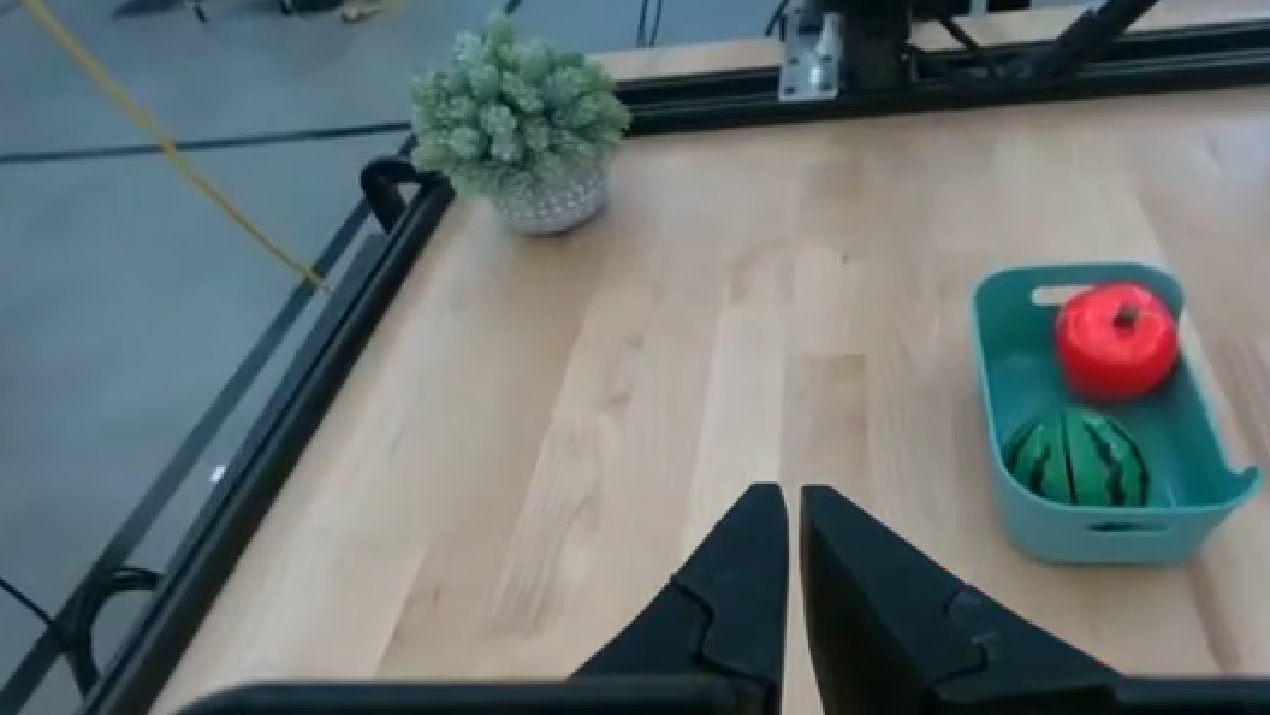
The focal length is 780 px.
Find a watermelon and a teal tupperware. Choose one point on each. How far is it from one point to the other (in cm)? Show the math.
Watermelon: at (1073, 458), depth ≈ 33.0 cm
Teal tupperware: at (1064, 535), depth ≈ 33.0 cm
Difference in the image plane ≈ 3.3 cm
Depth difference = 33.0 - 33.0 = 0.0 cm
Total distance = √(difference in the image plane² + depth difference²) = √(3.3² + 0.0²) = 3.3 cm
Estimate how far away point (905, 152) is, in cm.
61.5
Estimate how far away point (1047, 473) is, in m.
0.333
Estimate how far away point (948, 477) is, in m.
0.401
